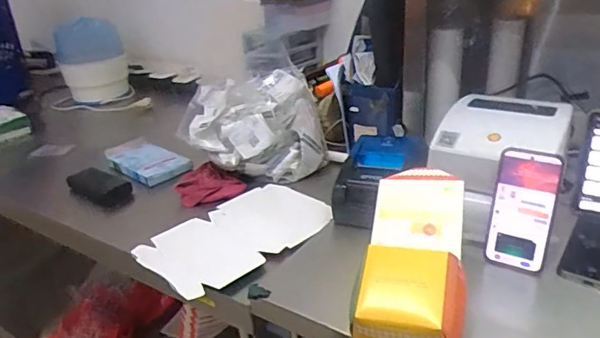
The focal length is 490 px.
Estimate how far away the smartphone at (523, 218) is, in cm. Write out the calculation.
Edge pixels: (534, 151), (510, 267)
True span parallel to the image plane ≈ 16.1 cm
Span in pixels = sqrt((534 - 510)^2 + (267 - 151)^2) = 118 px
Distance = focal length * true span / span in pixels = 490 * 16.1 / 118 = 66.9 cm
